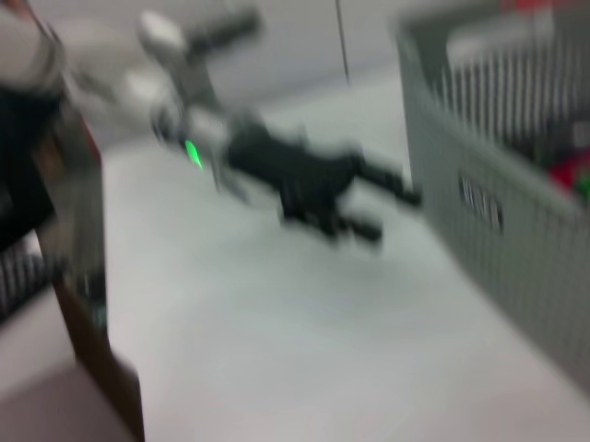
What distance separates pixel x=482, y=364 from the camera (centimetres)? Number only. 42.1
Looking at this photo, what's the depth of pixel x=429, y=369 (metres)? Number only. 0.426
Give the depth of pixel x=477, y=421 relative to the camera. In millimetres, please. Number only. 387
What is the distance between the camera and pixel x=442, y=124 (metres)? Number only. 0.425
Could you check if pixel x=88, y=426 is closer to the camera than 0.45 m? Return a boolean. false
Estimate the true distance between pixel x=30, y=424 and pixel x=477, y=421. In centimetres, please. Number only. 66.1
